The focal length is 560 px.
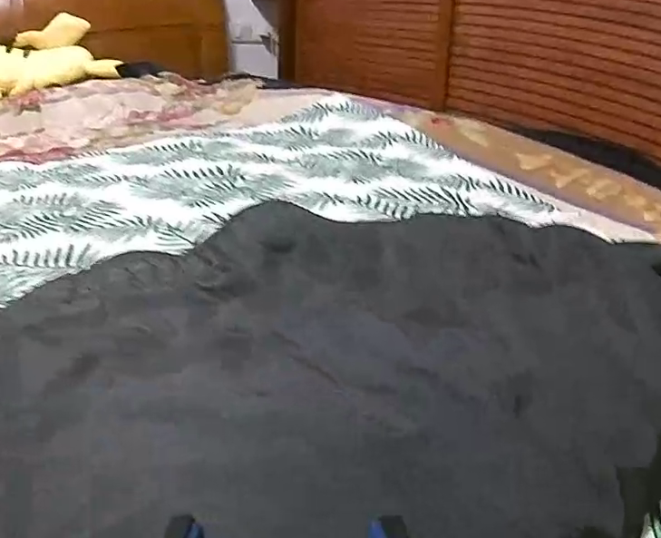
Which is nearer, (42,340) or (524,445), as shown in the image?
(524,445)

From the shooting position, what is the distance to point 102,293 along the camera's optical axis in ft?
1.086

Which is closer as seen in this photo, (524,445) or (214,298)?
(524,445)

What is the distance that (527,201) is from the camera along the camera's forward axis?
2.183 feet

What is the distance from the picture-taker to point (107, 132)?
1.104 m

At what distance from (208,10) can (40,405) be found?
6.551 ft

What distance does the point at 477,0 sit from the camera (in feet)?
3.574

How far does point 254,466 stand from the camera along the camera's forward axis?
172 millimetres

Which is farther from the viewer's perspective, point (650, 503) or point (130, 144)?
point (130, 144)

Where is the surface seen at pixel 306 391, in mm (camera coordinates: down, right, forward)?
(48, -10, 215)

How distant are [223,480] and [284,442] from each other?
2.6 cm

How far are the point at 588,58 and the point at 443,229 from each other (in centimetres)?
72.4

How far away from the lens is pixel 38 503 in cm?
15.6

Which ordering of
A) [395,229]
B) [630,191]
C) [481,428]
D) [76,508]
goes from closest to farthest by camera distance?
[76,508]
[481,428]
[395,229]
[630,191]

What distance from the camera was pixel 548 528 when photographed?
160mm

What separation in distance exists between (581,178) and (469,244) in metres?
0.428

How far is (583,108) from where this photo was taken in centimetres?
94.1

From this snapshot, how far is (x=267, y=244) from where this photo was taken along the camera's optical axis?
14.64 inches

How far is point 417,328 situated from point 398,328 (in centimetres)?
1.0

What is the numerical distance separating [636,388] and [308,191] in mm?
486

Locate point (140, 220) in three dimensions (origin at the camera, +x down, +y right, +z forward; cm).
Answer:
(-5.5, -19.4, 55.4)

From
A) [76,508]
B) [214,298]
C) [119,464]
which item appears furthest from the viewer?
[214,298]

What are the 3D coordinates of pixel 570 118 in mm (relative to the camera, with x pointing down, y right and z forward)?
(-303, 451, 967)
